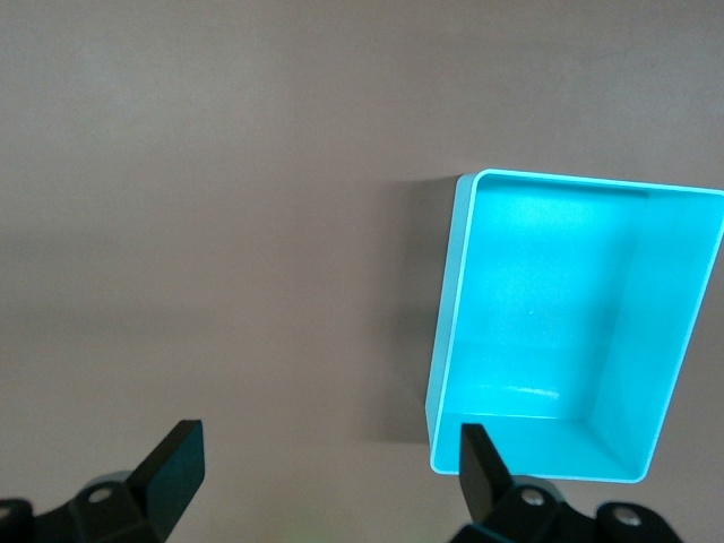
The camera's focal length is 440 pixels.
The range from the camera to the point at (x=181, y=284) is 50.7 cm.
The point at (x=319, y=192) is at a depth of 48.3 cm.
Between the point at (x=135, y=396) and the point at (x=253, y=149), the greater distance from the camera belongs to the point at (x=135, y=396).
